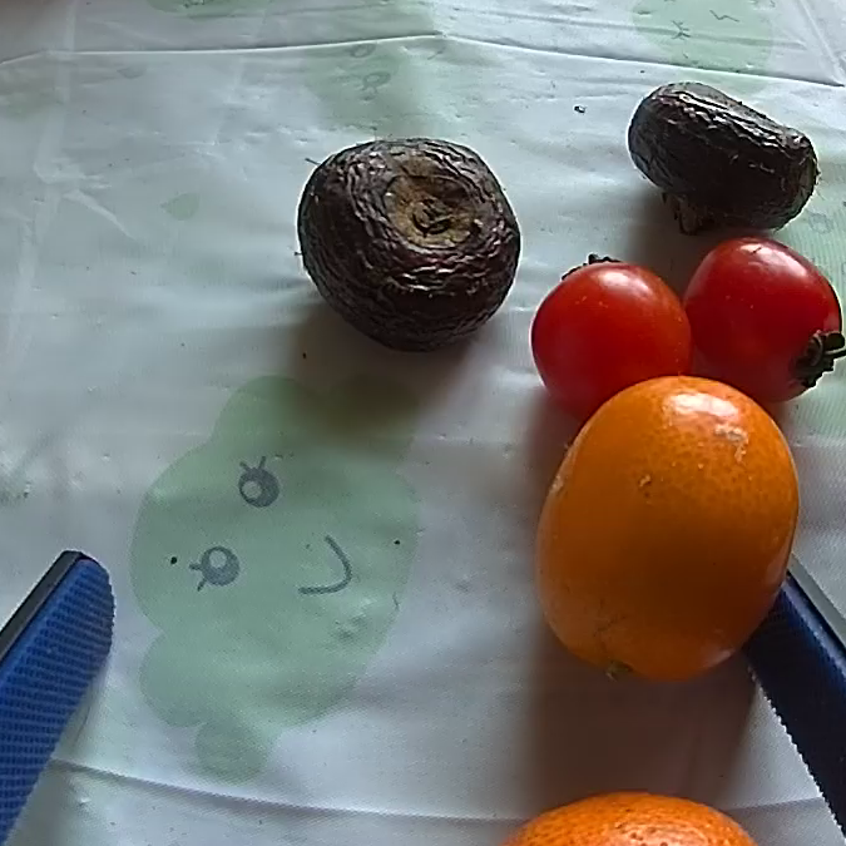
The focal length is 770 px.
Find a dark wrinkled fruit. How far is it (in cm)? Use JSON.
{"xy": [410, 227], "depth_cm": 12.8}
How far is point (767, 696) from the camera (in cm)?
9.5
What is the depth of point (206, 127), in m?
0.174
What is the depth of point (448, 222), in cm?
13.0
